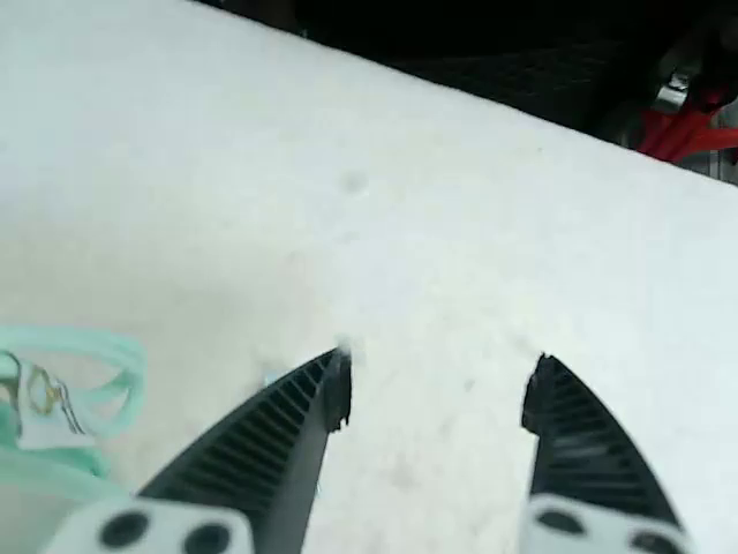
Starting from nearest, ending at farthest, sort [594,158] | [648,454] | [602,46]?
[648,454] < [594,158] < [602,46]

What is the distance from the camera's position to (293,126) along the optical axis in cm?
34.8

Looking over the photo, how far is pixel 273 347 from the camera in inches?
10.93

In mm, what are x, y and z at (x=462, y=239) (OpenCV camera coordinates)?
(51, -23, 322)

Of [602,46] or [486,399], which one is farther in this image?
[602,46]

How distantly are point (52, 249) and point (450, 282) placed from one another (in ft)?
0.74

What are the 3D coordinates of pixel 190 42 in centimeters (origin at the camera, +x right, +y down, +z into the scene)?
(-13.6, -16.8, 37.3)

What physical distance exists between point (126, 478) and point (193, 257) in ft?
0.39

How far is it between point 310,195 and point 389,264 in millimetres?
67

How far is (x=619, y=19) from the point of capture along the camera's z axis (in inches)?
18.66

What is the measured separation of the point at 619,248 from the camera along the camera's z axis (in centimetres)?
33.1

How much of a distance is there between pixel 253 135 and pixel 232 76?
0.179 feet

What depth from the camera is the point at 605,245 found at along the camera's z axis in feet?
1.09

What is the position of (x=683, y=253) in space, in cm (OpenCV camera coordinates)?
(19.4, -1.5, 33.5)

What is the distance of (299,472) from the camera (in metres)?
0.10

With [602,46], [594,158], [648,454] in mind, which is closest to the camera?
[648,454]

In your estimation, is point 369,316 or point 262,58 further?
point 262,58

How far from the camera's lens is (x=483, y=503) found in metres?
0.25

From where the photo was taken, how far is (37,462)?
24.0cm

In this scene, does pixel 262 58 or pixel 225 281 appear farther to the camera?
pixel 262 58

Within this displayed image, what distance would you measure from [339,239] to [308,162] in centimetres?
6.1

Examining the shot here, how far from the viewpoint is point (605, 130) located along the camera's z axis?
0.57m

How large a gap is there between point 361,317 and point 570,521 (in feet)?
0.72
